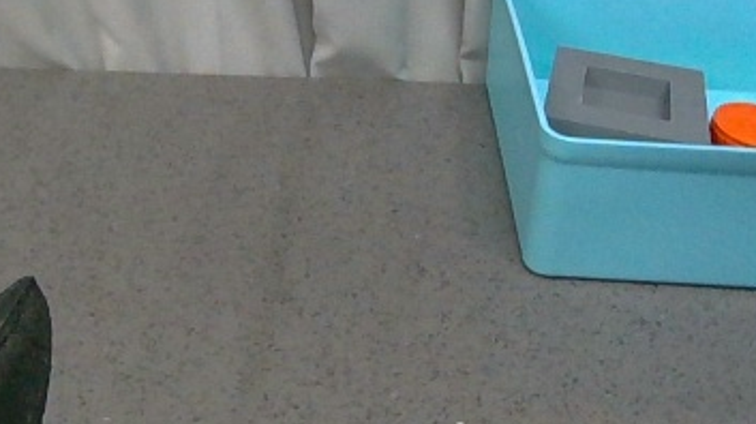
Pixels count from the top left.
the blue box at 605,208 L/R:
right
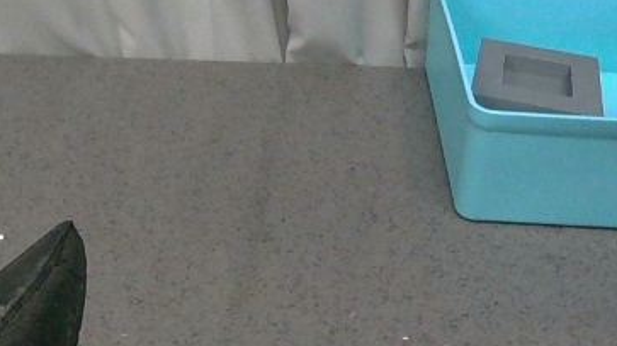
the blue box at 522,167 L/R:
right
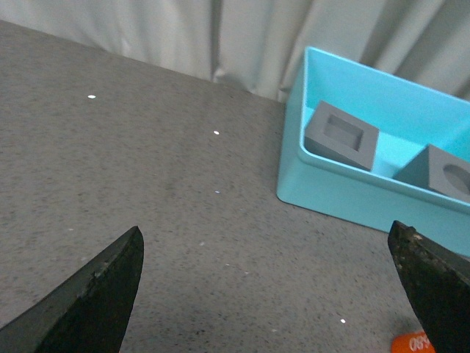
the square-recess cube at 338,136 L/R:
right
